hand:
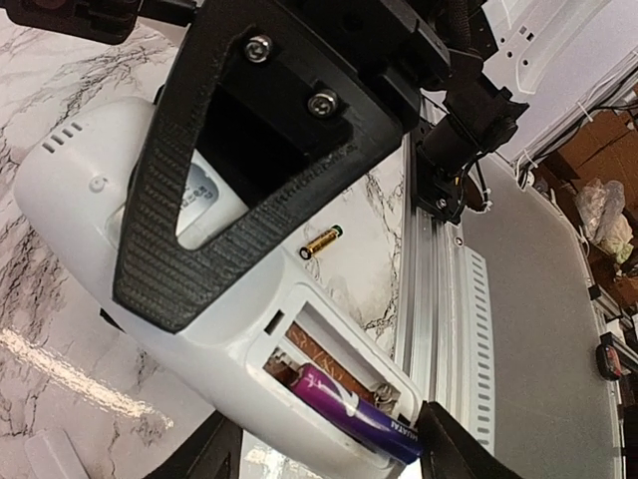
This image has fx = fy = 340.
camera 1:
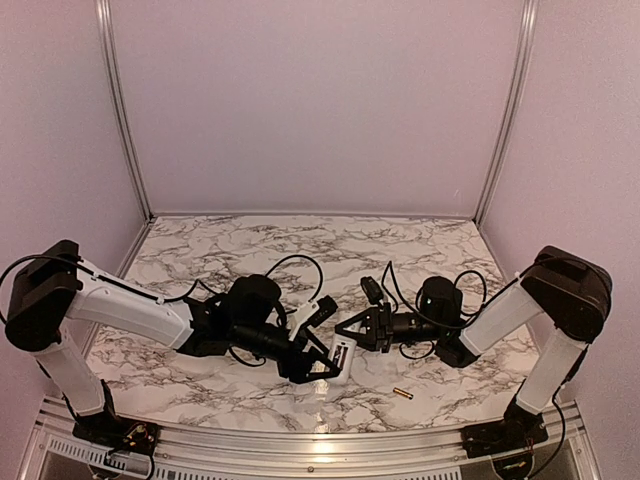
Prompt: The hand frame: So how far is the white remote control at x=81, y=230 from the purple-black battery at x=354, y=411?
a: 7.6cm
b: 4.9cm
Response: a

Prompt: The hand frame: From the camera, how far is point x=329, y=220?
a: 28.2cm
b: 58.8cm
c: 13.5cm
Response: a

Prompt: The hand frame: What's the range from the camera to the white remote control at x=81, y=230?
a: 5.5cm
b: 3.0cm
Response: a

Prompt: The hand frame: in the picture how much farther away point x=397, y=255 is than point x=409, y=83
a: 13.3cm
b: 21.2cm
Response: b

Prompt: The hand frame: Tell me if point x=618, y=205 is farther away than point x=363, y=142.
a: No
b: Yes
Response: b

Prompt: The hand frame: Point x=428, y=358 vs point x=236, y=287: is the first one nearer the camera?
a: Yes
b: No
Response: b

